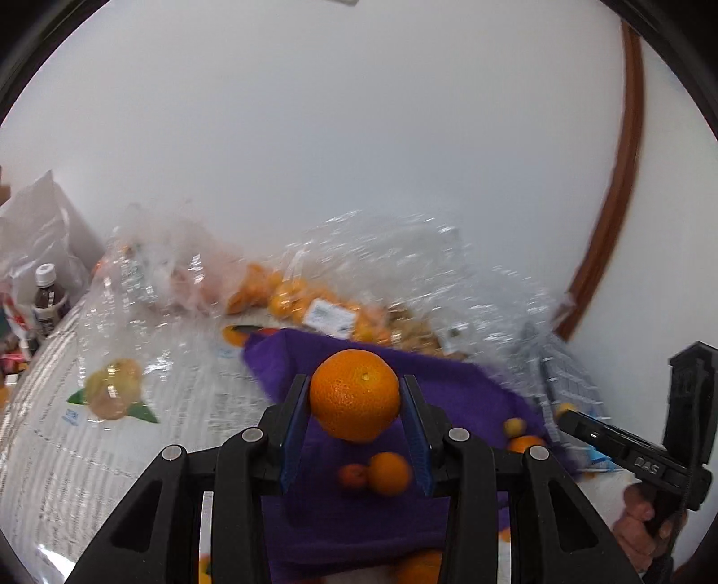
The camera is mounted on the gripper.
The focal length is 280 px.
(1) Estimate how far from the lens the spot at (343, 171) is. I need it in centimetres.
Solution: 36.8
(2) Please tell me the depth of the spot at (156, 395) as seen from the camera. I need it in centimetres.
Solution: 17.9
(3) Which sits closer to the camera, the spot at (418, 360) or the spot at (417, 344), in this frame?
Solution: spot at (418, 360)
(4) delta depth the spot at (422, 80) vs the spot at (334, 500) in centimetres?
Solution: 14.0
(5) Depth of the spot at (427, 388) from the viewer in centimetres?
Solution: 32.3
